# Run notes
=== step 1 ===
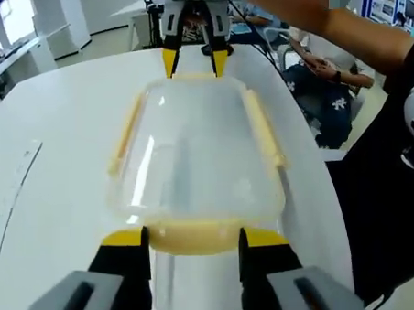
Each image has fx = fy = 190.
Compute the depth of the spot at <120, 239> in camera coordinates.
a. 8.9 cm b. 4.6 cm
a

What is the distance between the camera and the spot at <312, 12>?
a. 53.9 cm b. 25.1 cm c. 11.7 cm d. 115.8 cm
b

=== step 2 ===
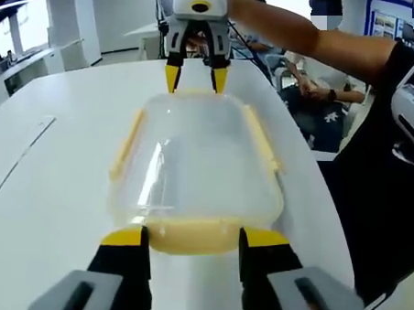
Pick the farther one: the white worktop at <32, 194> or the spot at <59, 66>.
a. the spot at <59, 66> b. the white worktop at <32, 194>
a

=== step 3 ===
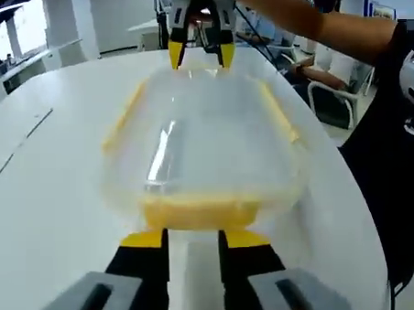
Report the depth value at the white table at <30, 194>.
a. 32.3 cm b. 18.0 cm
b

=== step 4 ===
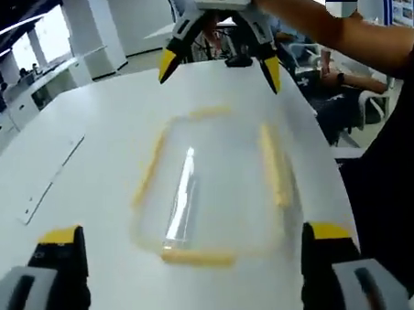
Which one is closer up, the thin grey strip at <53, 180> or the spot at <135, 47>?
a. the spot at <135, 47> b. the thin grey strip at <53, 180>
b

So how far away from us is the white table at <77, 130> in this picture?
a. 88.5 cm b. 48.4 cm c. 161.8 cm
b

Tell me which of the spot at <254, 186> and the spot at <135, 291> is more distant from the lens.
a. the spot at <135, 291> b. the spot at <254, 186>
b

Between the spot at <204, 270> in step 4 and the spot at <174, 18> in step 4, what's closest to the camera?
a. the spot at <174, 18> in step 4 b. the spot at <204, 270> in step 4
b

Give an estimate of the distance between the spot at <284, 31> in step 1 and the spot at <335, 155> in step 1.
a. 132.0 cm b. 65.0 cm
a

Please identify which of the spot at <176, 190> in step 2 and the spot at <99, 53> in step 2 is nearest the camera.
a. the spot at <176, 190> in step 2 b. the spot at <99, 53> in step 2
a

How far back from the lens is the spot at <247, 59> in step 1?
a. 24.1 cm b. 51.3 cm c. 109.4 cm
b

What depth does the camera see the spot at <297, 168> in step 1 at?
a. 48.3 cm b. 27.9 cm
b

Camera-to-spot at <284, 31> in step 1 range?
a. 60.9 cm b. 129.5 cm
b

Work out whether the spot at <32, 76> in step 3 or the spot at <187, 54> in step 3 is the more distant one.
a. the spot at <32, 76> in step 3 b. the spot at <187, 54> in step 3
a

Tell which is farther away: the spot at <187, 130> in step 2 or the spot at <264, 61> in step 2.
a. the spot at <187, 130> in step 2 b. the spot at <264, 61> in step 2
b

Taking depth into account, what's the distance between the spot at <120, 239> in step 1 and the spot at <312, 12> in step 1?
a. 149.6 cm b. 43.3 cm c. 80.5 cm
b

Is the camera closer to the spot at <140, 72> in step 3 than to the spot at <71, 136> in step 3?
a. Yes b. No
b

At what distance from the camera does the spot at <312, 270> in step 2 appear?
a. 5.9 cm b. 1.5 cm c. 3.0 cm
a

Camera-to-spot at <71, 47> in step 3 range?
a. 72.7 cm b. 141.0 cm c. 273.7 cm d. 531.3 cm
c

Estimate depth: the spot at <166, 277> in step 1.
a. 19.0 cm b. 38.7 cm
a

